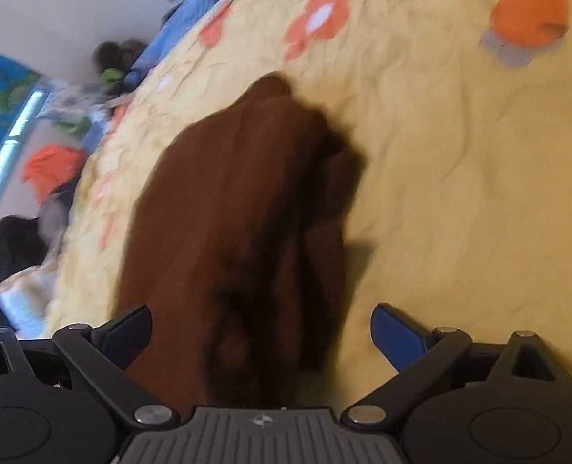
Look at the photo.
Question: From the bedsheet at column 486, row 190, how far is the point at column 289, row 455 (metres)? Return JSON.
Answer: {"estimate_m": 0.132}

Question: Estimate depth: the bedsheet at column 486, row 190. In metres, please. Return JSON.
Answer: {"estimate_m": 0.136}

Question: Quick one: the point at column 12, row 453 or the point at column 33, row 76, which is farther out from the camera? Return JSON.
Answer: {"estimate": "point at column 33, row 76"}

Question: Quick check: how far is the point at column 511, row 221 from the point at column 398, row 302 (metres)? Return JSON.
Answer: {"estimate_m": 0.060}

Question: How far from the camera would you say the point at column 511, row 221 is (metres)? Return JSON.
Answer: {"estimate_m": 0.124}

